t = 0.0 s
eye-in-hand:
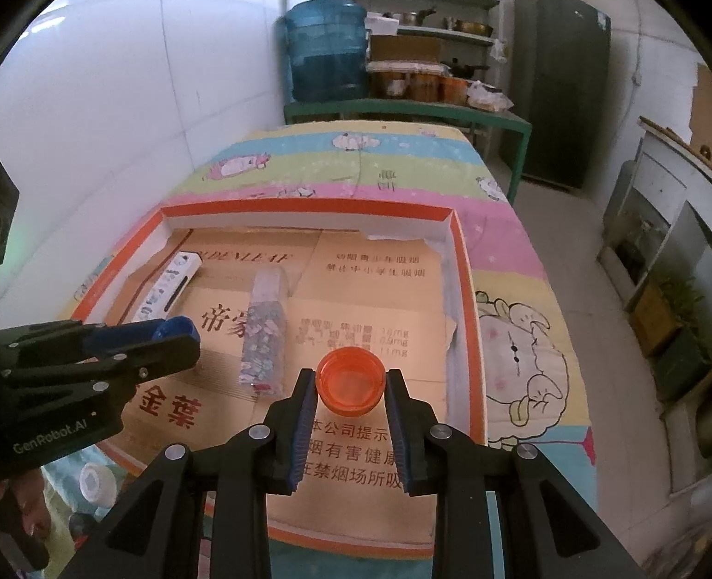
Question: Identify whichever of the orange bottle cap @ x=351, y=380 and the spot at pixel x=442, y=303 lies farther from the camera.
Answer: The spot at pixel x=442, y=303

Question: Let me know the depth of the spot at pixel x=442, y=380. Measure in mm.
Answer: 146 mm

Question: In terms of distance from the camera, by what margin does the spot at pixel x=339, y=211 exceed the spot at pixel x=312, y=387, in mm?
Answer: 127 mm

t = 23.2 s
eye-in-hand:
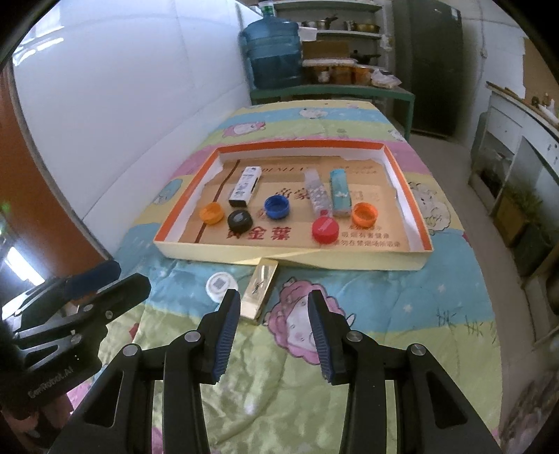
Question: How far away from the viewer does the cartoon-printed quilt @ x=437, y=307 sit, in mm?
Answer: 157 mm

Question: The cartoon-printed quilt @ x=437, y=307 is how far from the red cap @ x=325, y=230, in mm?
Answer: 142 mm

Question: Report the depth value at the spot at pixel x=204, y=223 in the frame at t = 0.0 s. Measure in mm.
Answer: 258 mm

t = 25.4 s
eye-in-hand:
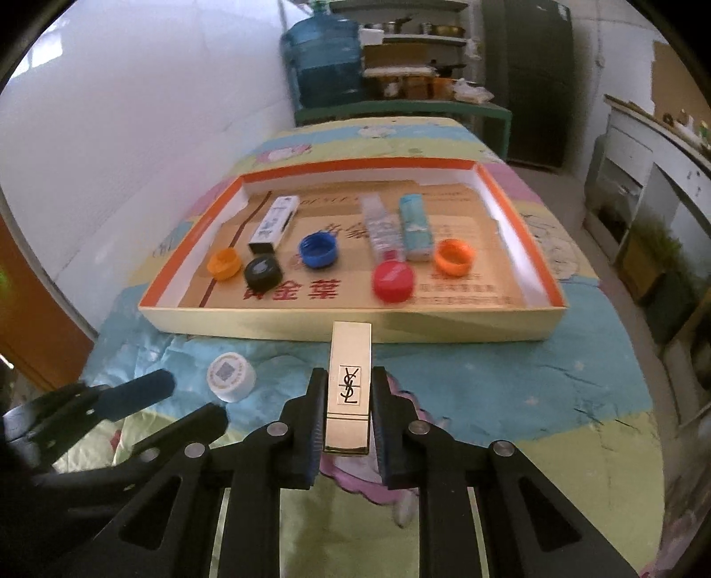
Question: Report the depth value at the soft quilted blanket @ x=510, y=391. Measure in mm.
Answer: 131 mm

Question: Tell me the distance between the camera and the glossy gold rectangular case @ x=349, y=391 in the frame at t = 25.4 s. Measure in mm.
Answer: 105 mm

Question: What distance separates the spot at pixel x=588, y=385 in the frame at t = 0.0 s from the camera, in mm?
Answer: 623 mm

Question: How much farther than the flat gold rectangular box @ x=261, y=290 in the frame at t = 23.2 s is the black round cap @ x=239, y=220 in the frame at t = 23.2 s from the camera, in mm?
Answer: 66 mm

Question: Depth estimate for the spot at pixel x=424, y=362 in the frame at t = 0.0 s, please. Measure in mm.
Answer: 154 mm

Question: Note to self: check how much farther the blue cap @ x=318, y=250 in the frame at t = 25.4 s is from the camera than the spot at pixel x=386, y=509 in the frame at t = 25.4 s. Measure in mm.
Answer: 112 mm

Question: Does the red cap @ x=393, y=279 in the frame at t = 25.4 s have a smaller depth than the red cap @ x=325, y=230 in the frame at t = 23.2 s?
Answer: Yes

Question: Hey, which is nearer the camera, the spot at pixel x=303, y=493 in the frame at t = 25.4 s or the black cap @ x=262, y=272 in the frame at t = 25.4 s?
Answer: The spot at pixel x=303, y=493 in the frame at t = 25.4 s

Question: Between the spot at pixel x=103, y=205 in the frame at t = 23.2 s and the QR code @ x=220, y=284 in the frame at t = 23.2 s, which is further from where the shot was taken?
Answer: The spot at pixel x=103, y=205 in the frame at t = 23.2 s

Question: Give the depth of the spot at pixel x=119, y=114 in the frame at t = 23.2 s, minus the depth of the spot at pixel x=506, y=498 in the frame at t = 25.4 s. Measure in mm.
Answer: 199 mm

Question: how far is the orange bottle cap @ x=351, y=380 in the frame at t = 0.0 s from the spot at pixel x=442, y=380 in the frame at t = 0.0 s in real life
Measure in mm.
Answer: 58 mm

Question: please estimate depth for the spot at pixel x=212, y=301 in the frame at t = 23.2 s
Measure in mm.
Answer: 200 mm

